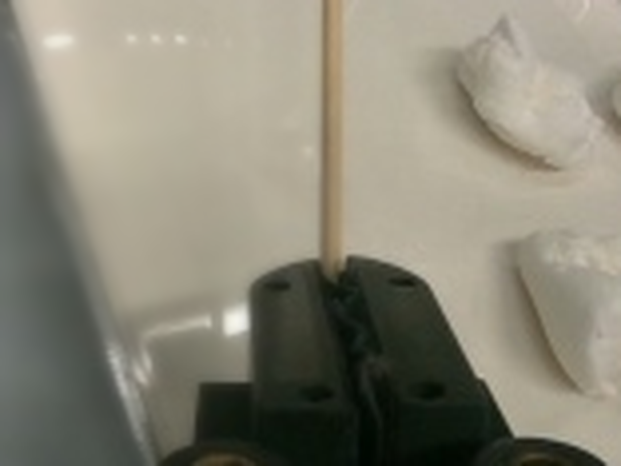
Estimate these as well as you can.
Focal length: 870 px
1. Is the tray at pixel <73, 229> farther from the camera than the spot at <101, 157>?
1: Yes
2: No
2: No
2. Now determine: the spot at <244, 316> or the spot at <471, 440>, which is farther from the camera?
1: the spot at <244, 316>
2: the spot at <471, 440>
1: the spot at <244, 316>
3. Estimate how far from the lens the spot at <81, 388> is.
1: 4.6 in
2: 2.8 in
1: 4.6 in
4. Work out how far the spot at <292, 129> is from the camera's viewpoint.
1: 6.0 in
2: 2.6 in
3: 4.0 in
1: 6.0 in
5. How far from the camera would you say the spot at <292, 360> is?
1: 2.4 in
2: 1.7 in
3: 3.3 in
3: 3.3 in
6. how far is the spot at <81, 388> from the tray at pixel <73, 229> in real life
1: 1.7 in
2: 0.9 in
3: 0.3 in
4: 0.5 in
2: 0.9 in
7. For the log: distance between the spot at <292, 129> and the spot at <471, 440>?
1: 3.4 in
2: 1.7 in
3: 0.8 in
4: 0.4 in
1: 3.4 in
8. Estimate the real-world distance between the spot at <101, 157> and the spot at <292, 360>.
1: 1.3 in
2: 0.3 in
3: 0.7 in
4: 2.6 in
4: 2.6 in
